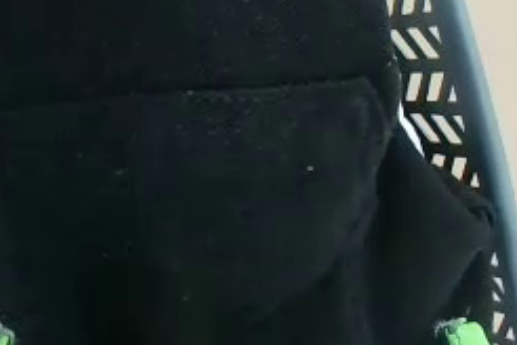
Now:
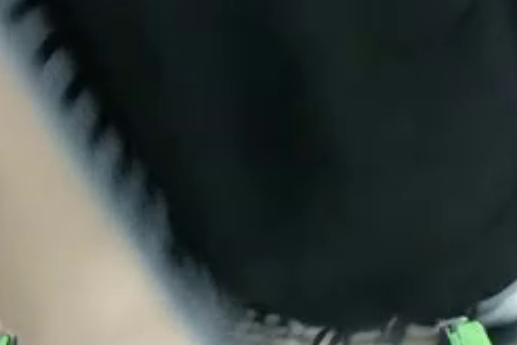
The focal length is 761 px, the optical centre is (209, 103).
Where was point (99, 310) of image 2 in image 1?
out of view
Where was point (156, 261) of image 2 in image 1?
out of view
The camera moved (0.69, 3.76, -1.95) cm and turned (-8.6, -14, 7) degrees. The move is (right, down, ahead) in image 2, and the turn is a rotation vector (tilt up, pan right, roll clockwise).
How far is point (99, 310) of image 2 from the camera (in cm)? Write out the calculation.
In image 1: out of view, so can't triangulate
Depth by eye ≈ 37.0 cm
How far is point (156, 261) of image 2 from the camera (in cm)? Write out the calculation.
In image 1: out of view, so can't triangulate
Depth by eye ≈ 24.3 cm
